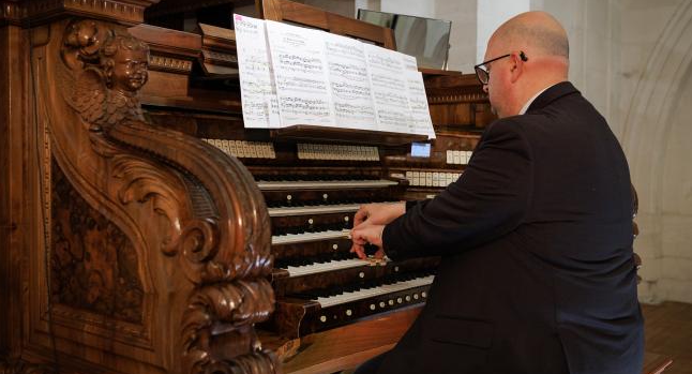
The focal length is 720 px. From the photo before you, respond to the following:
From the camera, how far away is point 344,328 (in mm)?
2563

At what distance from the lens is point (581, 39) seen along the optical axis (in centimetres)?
689

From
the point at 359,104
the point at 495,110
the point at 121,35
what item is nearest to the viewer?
the point at 121,35

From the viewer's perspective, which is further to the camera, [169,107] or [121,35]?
[169,107]

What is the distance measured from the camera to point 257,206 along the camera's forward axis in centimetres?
151

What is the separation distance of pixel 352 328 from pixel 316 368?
0.20 meters

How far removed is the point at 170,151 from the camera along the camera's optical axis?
1.57 meters

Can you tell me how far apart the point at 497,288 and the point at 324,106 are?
1270 millimetres

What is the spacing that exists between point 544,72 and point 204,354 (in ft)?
4.47

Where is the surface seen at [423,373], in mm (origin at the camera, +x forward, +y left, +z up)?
(1998, -215, -515)

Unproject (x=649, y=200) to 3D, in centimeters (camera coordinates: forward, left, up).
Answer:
(741, -310, -14)

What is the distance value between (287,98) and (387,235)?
86 centimetres

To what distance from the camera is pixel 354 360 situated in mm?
2652

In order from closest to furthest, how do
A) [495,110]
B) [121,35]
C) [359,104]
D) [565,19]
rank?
[121,35]
[495,110]
[359,104]
[565,19]

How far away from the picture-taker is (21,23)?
1881 mm

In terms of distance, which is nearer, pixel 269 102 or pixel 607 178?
pixel 607 178

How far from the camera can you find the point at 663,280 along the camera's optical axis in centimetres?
747

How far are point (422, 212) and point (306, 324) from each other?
57cm

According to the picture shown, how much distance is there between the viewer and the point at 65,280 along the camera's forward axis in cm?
183

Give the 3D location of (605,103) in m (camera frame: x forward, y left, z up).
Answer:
(7.22, -2.58, 0.83)

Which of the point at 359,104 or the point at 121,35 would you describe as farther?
the point at 359,104

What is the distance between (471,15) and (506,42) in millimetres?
3728

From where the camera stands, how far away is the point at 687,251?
7.38 m
